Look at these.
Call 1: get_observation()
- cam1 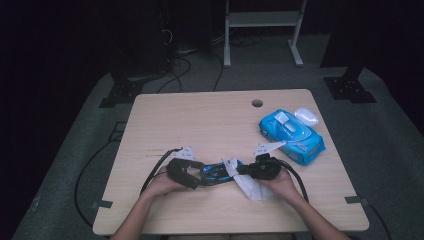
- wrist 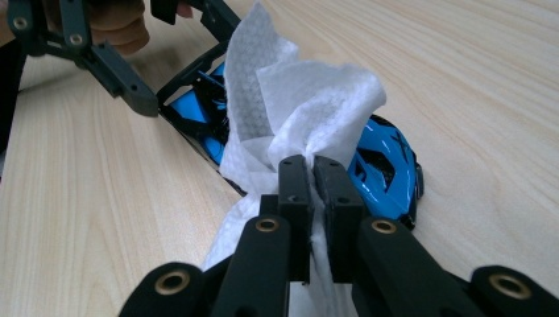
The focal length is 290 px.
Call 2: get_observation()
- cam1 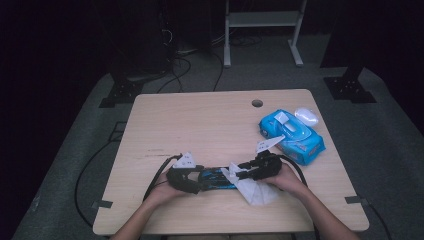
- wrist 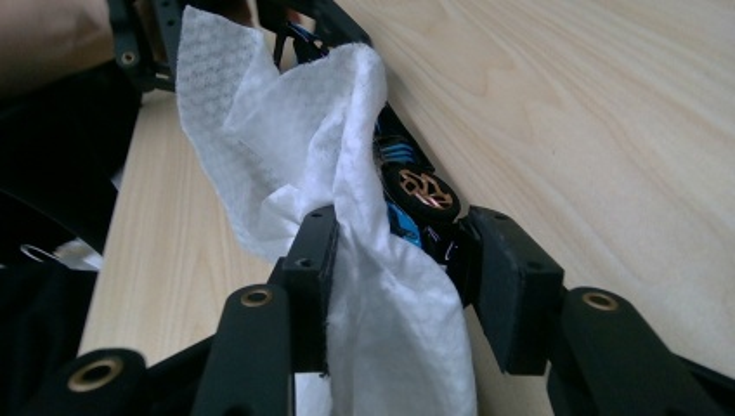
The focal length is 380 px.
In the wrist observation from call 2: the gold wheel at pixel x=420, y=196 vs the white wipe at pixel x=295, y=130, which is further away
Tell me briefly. I think the white wipe.
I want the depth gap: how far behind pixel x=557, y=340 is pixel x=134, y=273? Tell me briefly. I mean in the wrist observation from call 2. I'd say 0.139 m.
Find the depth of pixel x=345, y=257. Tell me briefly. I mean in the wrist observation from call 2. Its depth is about 0.090 m.
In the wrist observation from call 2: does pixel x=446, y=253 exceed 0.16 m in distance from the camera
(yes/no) No.
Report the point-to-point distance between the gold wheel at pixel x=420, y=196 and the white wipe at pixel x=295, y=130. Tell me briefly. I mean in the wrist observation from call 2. About 0.061 m.
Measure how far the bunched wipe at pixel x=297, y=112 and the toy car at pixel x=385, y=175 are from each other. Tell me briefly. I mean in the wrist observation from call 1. It comes to 0.037 m.
